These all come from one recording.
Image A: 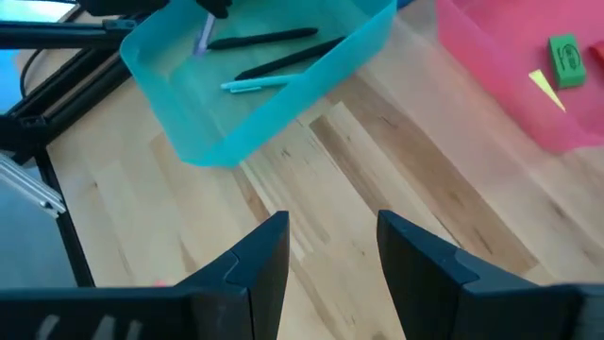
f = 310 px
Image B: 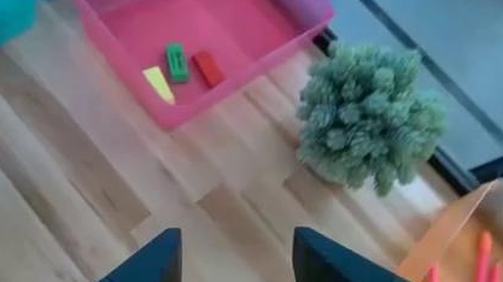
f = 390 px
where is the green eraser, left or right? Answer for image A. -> right
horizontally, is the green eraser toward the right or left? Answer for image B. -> left
